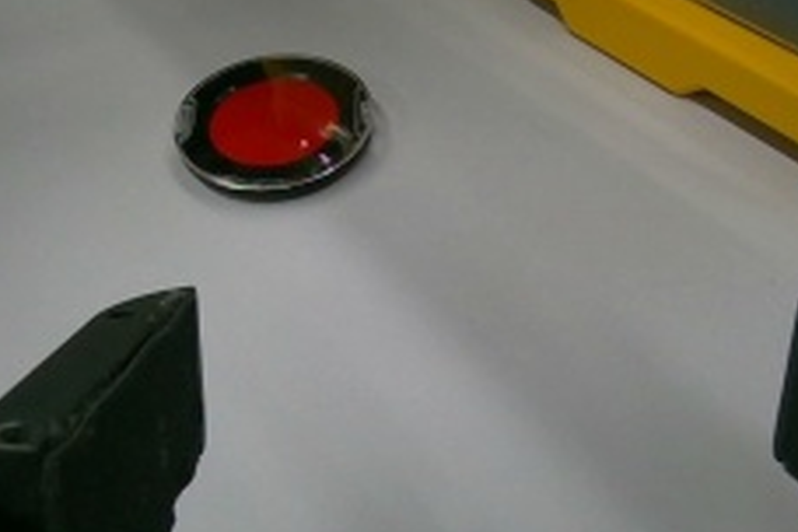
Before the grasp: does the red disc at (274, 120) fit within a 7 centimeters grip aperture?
Yes
